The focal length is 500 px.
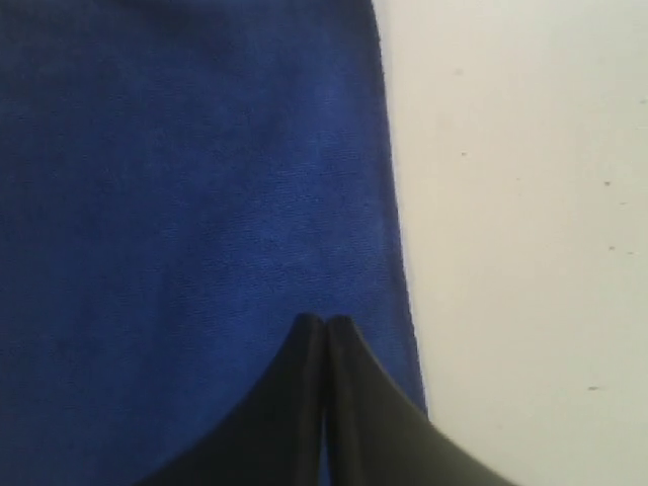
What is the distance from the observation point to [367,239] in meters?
0.21

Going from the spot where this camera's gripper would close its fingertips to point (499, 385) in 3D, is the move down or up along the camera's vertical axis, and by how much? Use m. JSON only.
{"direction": "down", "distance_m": 0.037}

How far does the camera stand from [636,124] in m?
0.22

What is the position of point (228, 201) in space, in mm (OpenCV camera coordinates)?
(-39, -7, 207)

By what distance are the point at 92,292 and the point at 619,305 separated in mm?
216

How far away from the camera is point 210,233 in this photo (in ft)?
0.68

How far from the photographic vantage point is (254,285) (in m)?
0.21

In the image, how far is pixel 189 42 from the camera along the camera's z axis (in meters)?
0.21

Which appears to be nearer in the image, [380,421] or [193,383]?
[380,421]

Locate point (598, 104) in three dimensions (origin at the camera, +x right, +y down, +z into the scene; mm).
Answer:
(118, -49, 216)

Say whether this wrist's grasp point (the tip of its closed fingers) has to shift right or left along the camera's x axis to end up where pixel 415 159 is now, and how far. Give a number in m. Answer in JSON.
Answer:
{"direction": "right", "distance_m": 0.040}

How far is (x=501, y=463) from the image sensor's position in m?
0.21

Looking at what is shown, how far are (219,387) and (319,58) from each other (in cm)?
14.1

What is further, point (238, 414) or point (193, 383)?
point (193, 383)

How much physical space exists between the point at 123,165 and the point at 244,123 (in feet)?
0.17

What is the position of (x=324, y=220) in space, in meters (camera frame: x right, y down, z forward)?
(0.001, 0.000, 0.208)

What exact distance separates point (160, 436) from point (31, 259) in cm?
8.6

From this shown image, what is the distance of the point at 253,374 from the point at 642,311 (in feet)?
0.54

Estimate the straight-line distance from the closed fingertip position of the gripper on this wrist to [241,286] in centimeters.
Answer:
9.2

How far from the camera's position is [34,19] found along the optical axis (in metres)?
0.20

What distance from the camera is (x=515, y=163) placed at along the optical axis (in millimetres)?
213

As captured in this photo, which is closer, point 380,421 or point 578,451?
point 380,421

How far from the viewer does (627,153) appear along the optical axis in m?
0.21

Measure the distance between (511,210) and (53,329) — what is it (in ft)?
0.63

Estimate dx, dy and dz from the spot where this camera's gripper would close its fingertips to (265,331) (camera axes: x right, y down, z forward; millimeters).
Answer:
(-23, 14, 85)
